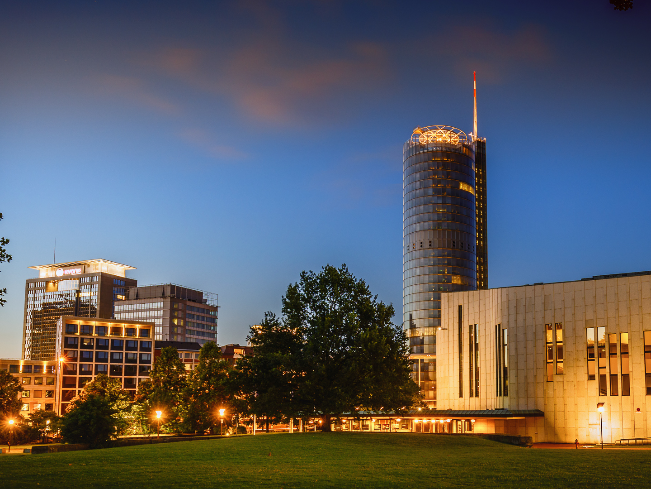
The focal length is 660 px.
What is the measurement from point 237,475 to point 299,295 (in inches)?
1364

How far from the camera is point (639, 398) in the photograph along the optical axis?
7205cm

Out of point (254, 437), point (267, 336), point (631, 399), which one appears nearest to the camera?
point (254, 437)

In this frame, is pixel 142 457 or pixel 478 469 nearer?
pixel 478 469

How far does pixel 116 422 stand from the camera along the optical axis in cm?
6303

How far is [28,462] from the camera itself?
3205cm

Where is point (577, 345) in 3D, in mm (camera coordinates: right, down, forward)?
(29398, 11789, 77089)

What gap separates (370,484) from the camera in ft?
76.0

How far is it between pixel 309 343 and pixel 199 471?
95.2 ft

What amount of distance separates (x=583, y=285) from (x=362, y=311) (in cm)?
3184

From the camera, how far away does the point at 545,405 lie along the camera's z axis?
78801 millimetres

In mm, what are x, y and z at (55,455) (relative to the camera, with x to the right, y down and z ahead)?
(-15413, 12035, 38024)

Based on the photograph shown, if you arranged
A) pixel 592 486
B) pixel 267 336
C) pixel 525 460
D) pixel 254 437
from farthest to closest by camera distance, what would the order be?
pixel 267 336 > pixel 254 437 > pixel 525 460 > pixel 592 486

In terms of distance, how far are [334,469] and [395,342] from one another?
1269 inches

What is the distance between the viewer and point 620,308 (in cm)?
7475

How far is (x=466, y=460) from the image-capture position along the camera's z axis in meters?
34.2

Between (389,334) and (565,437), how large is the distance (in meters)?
31.1

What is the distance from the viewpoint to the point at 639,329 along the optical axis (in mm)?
73235

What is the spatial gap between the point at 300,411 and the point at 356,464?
26.3 metres

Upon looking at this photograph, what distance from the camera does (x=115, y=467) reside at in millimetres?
29884

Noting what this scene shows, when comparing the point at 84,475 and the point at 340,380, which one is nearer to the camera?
the point at 84,475

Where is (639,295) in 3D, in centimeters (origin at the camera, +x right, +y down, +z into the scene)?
(3508, 574, 7380)

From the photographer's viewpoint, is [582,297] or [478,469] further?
[582,297]
